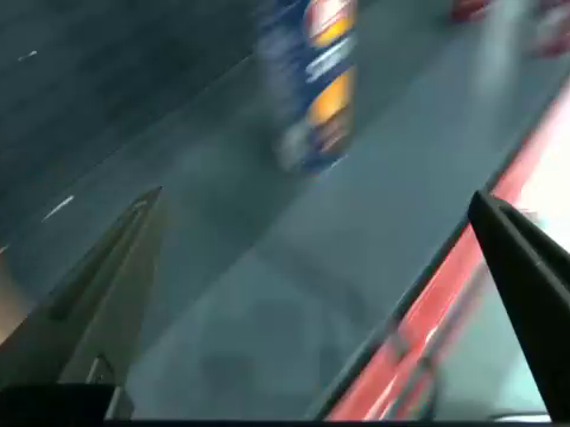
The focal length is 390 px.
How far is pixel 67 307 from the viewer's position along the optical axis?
82 mm

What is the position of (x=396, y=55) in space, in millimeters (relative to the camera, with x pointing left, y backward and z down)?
(-147, -520, -209)

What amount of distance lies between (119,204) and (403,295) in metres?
0.30

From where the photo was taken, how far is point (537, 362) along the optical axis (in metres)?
0.09

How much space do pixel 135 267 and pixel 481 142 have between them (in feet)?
1.29

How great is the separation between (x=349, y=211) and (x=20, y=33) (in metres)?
0.30

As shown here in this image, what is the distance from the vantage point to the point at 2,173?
0.33 meters

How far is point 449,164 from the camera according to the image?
0.39 metres

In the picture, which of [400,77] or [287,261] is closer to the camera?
[287,261]

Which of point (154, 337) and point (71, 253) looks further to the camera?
point (71, 253)

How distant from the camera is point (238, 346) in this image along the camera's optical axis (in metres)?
0.31

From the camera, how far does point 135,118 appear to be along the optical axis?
1.292 feet

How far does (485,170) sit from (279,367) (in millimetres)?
268

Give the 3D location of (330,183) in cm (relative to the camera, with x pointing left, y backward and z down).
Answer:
(-4.6, -39.9, -3.0)

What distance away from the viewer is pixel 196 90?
43.2 cm

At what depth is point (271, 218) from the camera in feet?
1.26

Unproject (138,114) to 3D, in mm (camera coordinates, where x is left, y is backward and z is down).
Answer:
(146, -394, -98)

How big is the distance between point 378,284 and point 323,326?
0.06m

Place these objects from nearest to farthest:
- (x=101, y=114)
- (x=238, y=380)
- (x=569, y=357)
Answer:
(x=569, y=357) → (x=238, y=380) → (x=101, y=114)

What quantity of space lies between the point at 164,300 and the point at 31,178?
157 mm

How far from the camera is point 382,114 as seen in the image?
451 millimetres

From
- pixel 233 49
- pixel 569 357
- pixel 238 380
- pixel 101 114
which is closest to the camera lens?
pixel 569 357
